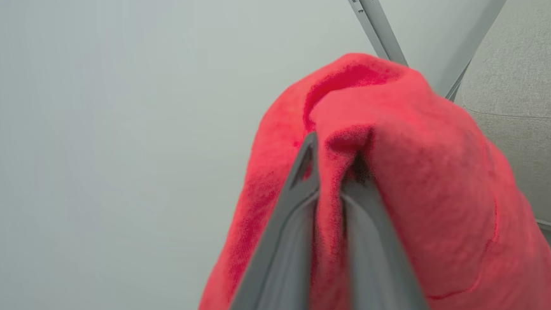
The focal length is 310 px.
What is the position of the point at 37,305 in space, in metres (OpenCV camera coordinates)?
(-0.312, 0.197, 0.455)

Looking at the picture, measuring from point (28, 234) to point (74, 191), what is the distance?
0.071 meters

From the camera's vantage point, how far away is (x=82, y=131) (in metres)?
0.436

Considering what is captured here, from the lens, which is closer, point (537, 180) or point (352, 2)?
point (537, 180)

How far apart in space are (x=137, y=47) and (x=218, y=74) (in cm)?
12.3

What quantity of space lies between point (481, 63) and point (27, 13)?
2.158 ft

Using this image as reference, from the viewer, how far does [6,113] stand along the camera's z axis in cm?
39.0

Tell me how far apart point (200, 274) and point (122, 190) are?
19.9cm

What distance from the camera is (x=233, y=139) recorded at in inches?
21.73

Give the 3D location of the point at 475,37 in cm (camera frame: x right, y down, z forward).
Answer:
(64.6, -37.8, 88.6)

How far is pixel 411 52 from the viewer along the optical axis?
752 mm

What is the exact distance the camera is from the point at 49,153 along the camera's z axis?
16.65 inches

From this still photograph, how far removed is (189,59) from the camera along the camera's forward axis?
1.594 ft

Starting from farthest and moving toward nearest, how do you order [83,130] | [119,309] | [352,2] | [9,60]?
[352,2]
[119,309]
[83,130]
[9,60]

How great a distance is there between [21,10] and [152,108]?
0.184 metres

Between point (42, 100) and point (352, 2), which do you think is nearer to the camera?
point (42, 100)

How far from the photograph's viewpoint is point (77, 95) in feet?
1.388

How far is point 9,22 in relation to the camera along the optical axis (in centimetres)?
36.8

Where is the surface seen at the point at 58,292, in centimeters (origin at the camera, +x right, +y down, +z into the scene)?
(-29.0, 18.5, 46.5)

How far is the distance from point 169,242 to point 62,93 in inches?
10.43

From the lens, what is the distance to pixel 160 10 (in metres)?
0.449

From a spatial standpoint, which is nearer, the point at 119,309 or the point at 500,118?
the point at 500,118

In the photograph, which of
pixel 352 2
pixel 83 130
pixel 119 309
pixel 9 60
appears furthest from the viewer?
pixel 352 2
